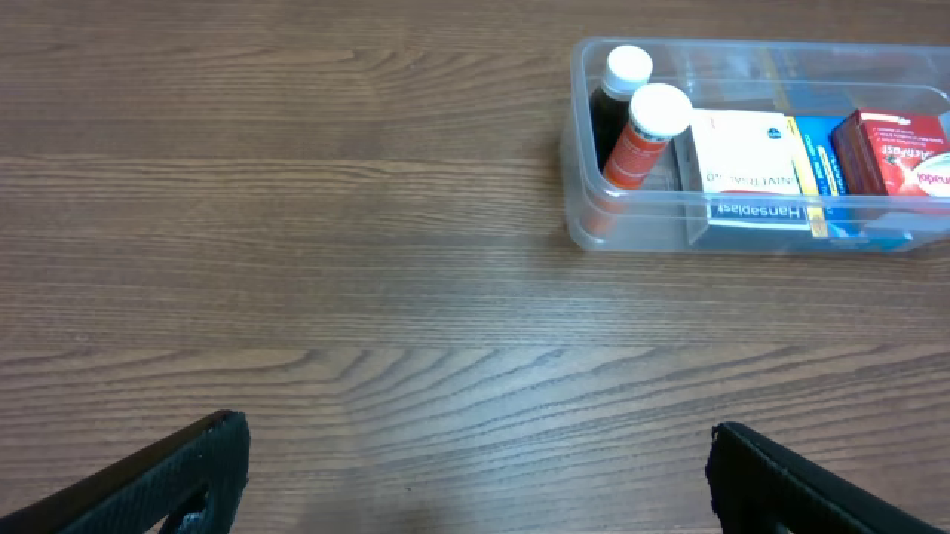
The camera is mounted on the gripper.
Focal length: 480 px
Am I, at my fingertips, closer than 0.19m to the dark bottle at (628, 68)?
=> no
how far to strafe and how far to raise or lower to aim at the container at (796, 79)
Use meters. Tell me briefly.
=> Centering the claw on the container at (796, 79) means moving it 0.246m right and 0.041m up.
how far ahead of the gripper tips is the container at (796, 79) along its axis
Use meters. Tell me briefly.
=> The container at (796, 79) lies ahead of the gripper tips, along the gripper axis, by 0.325m.
